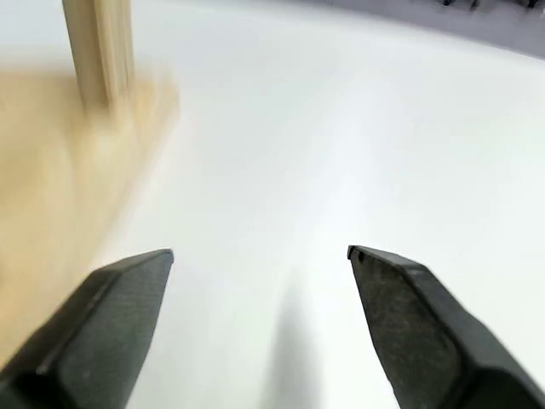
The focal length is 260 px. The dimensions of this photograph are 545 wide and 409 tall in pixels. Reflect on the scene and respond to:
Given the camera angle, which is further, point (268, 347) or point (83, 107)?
point (83, 107)

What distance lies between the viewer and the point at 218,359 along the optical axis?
0.113 meters

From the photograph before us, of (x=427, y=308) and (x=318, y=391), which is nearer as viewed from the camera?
(x=427, y=308)

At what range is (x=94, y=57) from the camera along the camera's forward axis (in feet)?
0.498

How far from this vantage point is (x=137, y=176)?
17.0 centimetres

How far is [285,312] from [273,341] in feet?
0.047

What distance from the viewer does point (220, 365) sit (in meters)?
0.111

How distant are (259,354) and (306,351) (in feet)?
0.070

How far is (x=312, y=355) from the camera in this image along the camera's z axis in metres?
0.118

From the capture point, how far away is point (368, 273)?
0.086 metres

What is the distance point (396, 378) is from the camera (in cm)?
6.8

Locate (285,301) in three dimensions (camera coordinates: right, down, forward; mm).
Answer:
(8, 39, 130)

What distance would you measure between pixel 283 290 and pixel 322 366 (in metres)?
0.038

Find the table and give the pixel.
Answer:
(358,128)

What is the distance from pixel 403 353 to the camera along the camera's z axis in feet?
0.215

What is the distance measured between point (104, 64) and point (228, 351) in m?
0.178

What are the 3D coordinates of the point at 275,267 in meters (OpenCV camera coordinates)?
(0.003, 0.024, 0.140)

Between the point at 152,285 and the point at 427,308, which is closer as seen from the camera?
the point at 427,308
